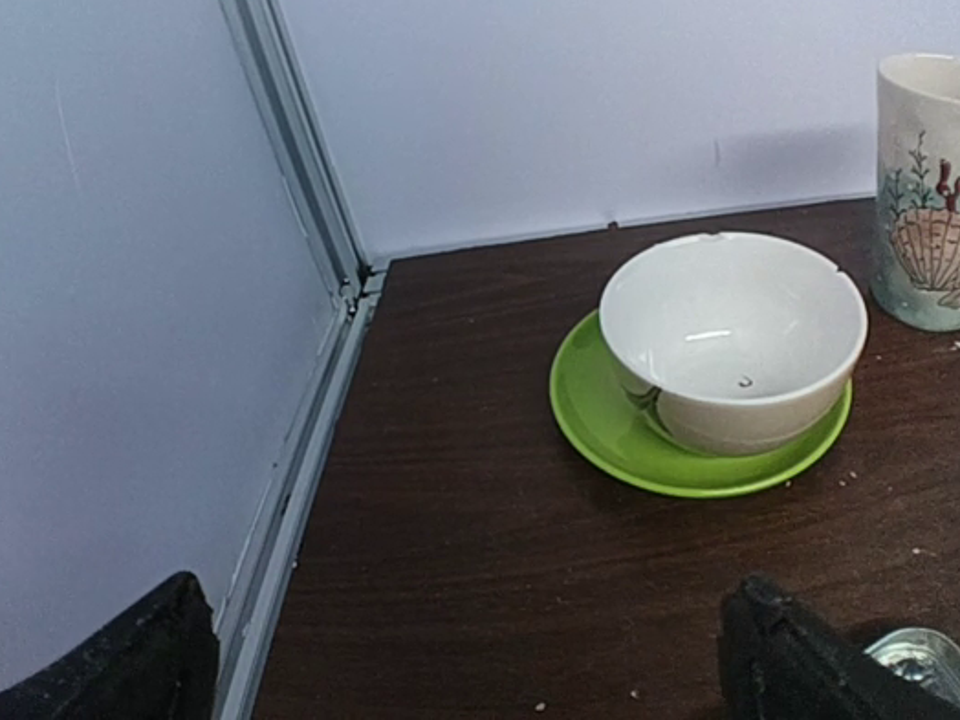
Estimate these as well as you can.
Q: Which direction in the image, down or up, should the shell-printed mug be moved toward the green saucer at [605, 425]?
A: down
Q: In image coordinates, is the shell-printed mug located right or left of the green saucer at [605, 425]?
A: right
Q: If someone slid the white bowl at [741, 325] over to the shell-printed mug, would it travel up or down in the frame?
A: up
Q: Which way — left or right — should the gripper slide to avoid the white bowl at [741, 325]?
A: left
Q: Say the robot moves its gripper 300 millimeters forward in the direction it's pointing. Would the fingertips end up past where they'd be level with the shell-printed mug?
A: Yes
